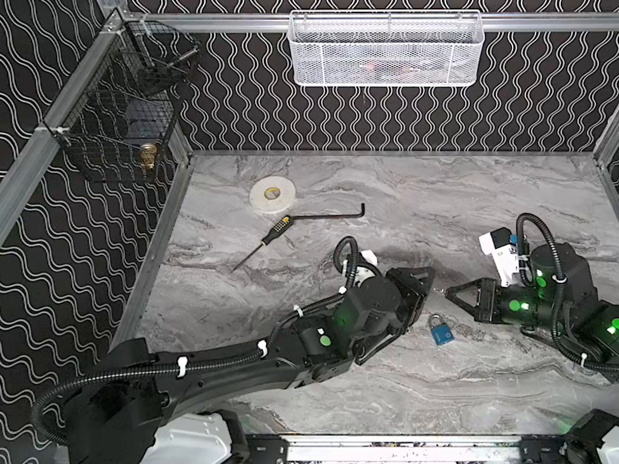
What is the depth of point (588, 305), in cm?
57.0
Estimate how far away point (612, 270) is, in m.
0.997
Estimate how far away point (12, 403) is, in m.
0.667
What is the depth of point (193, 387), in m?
0.455
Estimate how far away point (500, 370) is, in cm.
86.3
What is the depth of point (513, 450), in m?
0.779
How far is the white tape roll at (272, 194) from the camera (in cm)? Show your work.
Opposite edges: (250, 194), (295, 194)
Physical size ≈ 11.8 cm
Size in the image = 295 − 250 = 45 px
Focal length ≈ 440 px
Distance from the camera = focal length × physical size ÷ size in the image = 440 × 11.8 ÷ 45 = 115.4 cm
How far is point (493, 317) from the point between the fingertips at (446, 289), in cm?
10.8
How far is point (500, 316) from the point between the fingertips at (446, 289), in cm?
10.8
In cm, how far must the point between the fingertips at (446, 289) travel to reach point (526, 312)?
14.5
